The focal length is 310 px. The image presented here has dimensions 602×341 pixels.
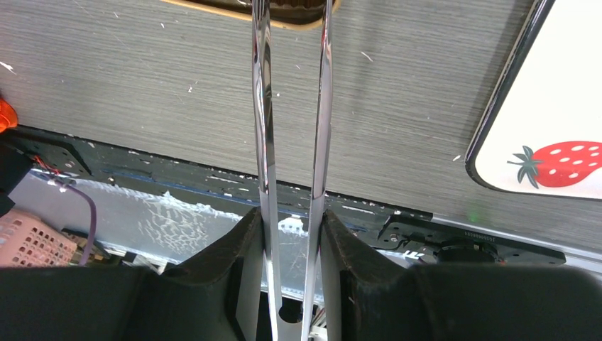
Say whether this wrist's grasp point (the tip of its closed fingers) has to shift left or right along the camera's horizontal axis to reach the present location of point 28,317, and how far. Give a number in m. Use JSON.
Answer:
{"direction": "left", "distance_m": 0.024}

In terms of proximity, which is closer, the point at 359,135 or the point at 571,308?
the point at 571,308

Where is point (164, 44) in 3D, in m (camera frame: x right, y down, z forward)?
(-0.099, -0.097, 0.228)

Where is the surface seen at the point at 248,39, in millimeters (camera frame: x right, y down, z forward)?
(-33, -92, 209)

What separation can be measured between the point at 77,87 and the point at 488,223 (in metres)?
0.444

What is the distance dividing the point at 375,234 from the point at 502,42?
10.81 inches

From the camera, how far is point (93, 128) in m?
0.348

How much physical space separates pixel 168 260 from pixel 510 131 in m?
0.790

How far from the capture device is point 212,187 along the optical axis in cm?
40.1

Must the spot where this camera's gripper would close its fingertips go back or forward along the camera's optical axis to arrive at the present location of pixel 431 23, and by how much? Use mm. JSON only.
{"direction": "forward", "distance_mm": 25}

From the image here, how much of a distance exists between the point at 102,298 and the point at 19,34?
0.330m

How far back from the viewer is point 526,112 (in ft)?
0.668

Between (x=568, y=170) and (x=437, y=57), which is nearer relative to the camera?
(x=437, y=57)

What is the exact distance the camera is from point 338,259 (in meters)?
0.082

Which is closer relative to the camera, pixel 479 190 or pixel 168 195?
pixel 479 190

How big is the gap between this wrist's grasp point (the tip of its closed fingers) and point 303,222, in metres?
0.278

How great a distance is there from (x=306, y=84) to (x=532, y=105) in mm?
152

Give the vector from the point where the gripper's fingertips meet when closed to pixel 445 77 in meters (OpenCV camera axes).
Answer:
(0.100, -0.082, 0.051)

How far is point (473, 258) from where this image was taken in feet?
1.112

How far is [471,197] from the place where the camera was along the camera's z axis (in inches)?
11.85

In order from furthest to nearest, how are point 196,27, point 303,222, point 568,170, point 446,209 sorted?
1. point 303,222
2. point 446,209
3. point 568,170
4. point 196,27

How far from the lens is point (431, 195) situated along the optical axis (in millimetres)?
312

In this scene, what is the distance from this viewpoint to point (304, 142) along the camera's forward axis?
0.287m

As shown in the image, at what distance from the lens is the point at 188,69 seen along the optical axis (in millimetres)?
243

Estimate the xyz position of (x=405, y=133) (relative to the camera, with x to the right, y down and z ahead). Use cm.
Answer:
(8.8, -3.3, 25.1)

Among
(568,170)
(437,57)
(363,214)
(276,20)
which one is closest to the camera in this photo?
(276,20)

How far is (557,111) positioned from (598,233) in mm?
195
